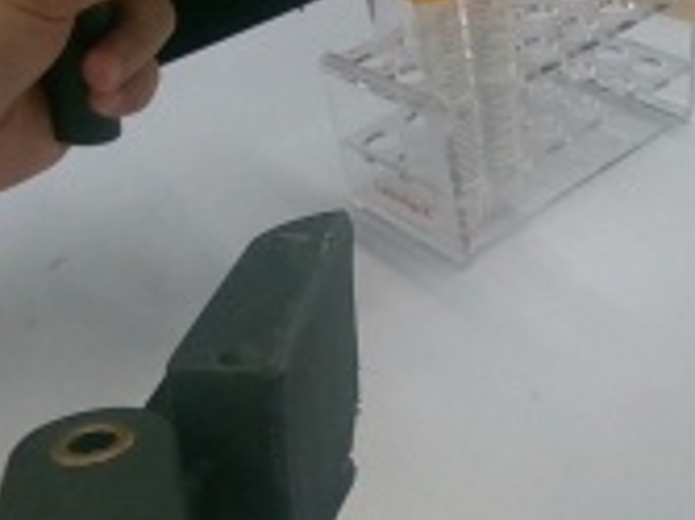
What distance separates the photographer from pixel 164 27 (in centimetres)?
32.8

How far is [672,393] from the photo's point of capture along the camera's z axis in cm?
29.6

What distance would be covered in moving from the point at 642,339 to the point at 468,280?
78mm

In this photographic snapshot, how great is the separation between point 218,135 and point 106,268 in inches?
4.59

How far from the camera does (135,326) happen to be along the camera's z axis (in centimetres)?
38.3

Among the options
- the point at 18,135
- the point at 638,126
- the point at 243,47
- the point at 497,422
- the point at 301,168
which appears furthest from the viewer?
the point at 243,47

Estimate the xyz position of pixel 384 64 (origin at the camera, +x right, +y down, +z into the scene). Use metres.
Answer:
(0.017, -0.081, 0.380)

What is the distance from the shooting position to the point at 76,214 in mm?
465

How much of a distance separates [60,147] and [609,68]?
254mm

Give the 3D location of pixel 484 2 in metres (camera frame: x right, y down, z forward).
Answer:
(0.051, -0.094, 0.331)

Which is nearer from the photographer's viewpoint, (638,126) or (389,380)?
(389,380)

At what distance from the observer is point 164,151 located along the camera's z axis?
500 mm

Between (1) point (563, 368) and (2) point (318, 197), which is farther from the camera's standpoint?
(2) point (318, 197)

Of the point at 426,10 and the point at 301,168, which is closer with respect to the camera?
the point at 426,10

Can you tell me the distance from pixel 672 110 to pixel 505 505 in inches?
9.67

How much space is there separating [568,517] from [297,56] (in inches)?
15.03

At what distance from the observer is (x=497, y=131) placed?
0.361m

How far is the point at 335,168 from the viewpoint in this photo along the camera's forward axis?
0.457 meters

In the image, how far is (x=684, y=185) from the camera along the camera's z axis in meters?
0.390

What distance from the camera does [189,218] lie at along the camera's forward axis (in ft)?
1.452

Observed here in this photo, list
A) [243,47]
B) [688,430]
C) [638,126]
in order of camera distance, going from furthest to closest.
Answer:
[243,47] → [638,126] → [688,430]

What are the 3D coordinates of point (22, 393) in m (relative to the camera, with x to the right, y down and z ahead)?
(-0.120, 0.051, 0.363)

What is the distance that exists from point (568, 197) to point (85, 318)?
0.212 metres
